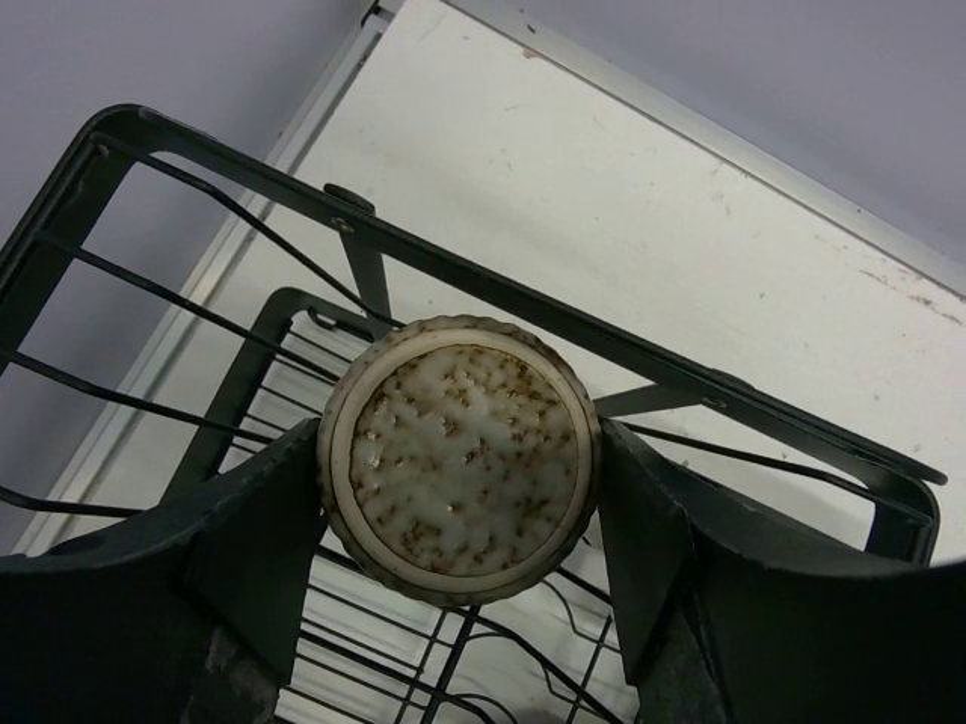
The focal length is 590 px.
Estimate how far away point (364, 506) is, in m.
0.126
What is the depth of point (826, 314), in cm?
40.0
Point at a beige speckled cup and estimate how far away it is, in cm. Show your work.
Position in the image: (461, 433)
Edges: (458, 317), (458, 604)
Span in pixels = 604 - 317 = 287 px
Actual span ≈ 6.3 cm
Depth = focal length × actual span / span in pixels = 590 × 6.3 / 287 = 13.0 cm
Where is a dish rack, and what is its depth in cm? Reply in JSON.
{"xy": [384, 656], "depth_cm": 33.4}
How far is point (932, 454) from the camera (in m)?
0.397
